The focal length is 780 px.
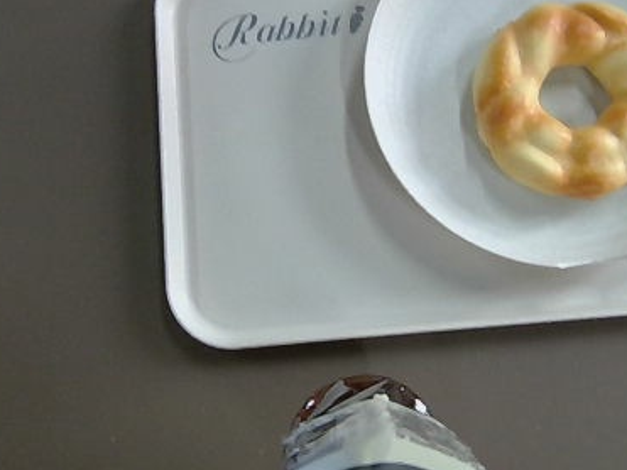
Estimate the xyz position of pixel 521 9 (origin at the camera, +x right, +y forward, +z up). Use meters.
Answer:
(0.116, 0.429, 0.126)

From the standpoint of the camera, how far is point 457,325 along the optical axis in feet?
1.30

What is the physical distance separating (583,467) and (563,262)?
0.10m

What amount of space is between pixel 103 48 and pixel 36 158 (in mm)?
74

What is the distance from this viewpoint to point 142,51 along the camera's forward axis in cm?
44.7

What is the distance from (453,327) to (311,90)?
0.15 metres

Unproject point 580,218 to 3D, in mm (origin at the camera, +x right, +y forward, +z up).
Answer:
(140, 407, 8)

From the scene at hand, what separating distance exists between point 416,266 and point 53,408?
20.6 centimetres

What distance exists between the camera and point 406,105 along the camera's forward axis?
1.390 feet

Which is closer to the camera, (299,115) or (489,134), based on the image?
(489,134)

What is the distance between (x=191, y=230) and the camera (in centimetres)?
42.5

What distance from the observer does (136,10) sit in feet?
1.48

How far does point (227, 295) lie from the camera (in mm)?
419

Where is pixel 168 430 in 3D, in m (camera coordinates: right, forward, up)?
(-0.075, 0.411, -0.101)

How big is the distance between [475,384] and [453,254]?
6.8 cm

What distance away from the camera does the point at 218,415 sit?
16.17 inches

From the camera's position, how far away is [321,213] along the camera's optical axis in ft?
1.39

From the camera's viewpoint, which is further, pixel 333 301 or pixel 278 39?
pixel 278 39

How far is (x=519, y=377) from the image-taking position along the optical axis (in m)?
0.40

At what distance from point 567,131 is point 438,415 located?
159mm
